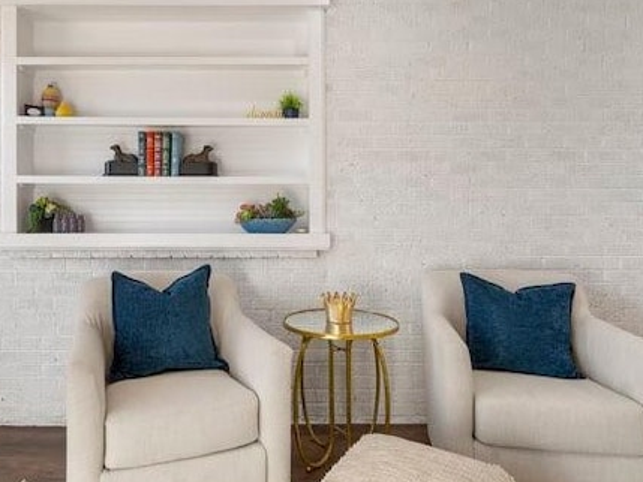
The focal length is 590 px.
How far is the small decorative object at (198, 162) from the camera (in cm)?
306.8
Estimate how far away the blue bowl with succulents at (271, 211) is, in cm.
305.1
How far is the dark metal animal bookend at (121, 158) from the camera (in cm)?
305.9
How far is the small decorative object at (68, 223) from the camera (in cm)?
303.7
